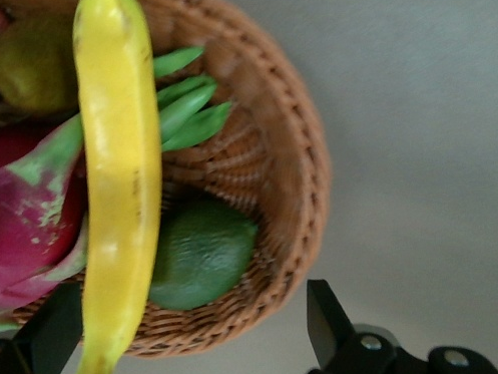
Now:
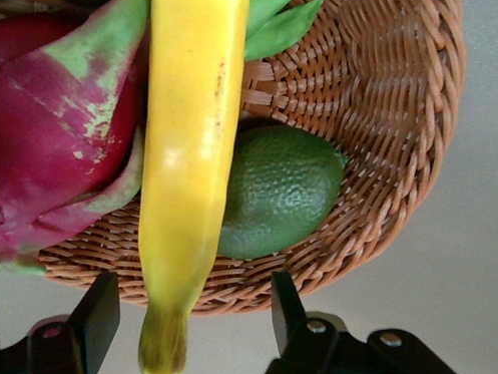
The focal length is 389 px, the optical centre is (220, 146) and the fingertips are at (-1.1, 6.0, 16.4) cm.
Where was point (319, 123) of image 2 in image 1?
[244, 192]
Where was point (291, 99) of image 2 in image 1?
[219, 175]
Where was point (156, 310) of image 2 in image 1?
[86, 359]
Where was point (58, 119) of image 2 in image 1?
[19, 216]
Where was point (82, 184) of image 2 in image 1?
[40, 261]
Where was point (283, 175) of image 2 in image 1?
[198, 246]
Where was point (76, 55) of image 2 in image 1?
[30, 170]
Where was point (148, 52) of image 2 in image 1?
[86, 162]
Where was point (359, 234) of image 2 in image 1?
[268, 288]
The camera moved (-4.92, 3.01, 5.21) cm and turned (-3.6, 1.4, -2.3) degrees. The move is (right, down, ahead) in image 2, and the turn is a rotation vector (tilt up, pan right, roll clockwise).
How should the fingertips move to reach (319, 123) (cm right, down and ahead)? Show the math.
Same point in image 1: (244, 192)
Lens distortion: small
Without the rotation = (244, 192) rotated by (3.6, -1.4, 2.3) degrees = (233, 168)
Shift in x = 233 - 319 = -86 px
Pixels from centre = 233 - 220 = 13 px
Depth = (focal length · move right - pixels from centre · move ahead) / shift = (389 · (-4.92) - 13 · 5.21) / (-86) = (-1913.88 - 67.73) / (-86) = -1981.61 / (-86) = 23.0 cm
Right of the camera = (x - centre x) · depth / focal length = (319 - 220) · 23.0 / 389 = 5.9 cm
Down from the camera = (y - centre y) · depth / focal length = (123 - 146) · 23.0 / 389 = -1.4 cm
From the fingertips = (right, down, depth) - fingertips = (5.9, -1.4, 23.0) - (-1.1, 6.0, 16.4) = (7.0, -7.4, 6.6) cm
Between the fingers? no
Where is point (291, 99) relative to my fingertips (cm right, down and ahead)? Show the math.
Same point in image 1: (219, 175)
Lens distortion: small
Without the rotation = (219, 175) rotated by (3.6, -1.4, 2.3) degrees = (209, 150)
Shift in x = 209 - 291 = -82 px
Pixels from centre = 209 - 220 = -11 px
Depth = (focal length · move right - pixels from centre · move ahead) / shift = (389 · (-4.92) - (-11) · 5.21) / (-82) = (-1913.88 - (-57.31)) / (-82) = -1856.57 / (-82) = 22.6 cm
Right of the camera = (x - centre x) · depth / focal length = (291 - 220) · 22.6 / 389 = 4.1 cm
Down from the camera = (y - centre y) · depth / focal length = (99 - 146) · 22.6 / 389 = -2.7 cm
From the fingertips = (right, down, depth) - fingertips = (4.1, -2.7, 22.6) - (-1.1, 6.0, 16.4) = (5.2, -8.7, 6.2) cm
Between the fingers? no
